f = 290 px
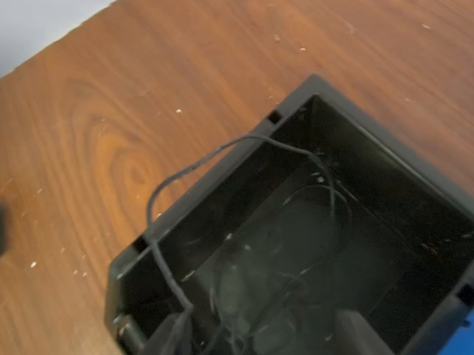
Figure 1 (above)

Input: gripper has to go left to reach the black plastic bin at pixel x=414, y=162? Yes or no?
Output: no
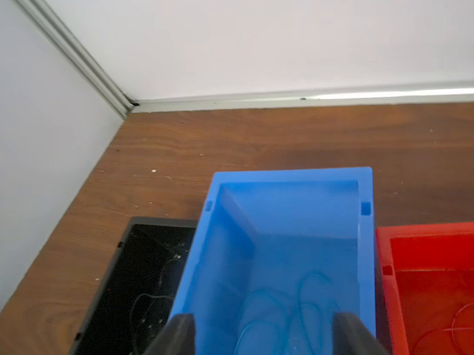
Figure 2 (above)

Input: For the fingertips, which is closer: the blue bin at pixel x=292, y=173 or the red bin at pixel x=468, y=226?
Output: Closer one's the blue bin.
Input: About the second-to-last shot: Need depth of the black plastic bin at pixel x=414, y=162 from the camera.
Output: Close to 14.2 cm.
